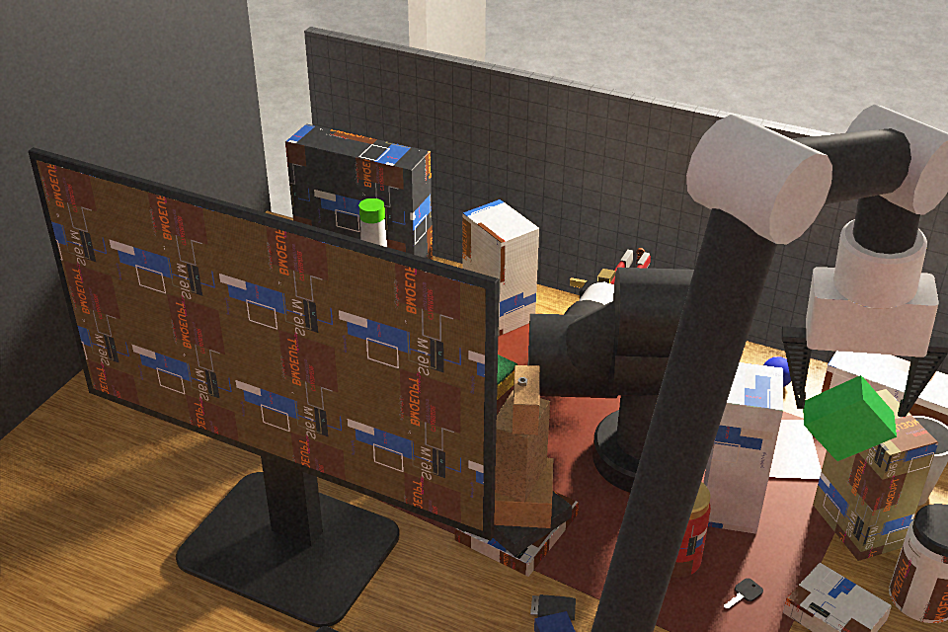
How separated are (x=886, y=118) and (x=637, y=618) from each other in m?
0.414

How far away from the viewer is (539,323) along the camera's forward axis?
1.436 m

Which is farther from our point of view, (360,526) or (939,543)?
(360,526)

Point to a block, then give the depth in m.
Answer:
[849, 419], 1.020 m

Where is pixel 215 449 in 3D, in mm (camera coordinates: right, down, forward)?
(-329, 170, 1497)

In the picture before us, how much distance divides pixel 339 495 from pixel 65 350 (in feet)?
1.465

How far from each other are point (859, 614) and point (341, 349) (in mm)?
626

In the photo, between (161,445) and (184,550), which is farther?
(161,445)

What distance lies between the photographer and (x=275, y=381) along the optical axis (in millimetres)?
1202

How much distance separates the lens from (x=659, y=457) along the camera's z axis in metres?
0.826

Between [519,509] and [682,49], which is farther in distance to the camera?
[682,49]

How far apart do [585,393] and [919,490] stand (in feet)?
1.300

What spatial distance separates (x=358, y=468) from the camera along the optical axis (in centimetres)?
121.9

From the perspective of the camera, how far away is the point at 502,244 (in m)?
1.592

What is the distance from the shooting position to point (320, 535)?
1.368 meters

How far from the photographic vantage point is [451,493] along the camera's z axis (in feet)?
3.852

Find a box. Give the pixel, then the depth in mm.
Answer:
(526, 400), 1235 mm

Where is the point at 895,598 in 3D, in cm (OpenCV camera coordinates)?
(46.3, 31.1, 129.3)

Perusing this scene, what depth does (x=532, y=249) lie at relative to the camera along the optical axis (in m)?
1.634
